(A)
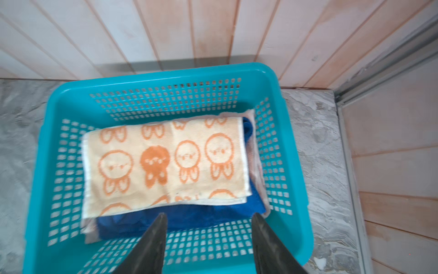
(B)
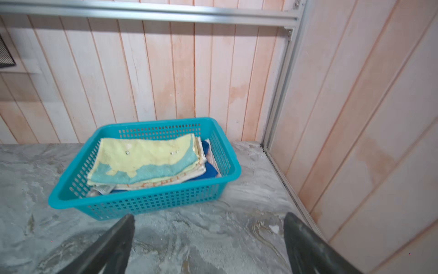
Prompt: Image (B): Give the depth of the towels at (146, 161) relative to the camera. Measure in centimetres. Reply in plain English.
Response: The towels at (146, 161) has a depth from the camera of 39.5 cm.

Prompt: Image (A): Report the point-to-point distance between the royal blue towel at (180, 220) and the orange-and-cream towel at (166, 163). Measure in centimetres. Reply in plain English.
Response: In the real scene, the royal blue towel at (180, 220) and the orange-and-cream towel at (166, 163) are separated by 9.2 cm, point to point.

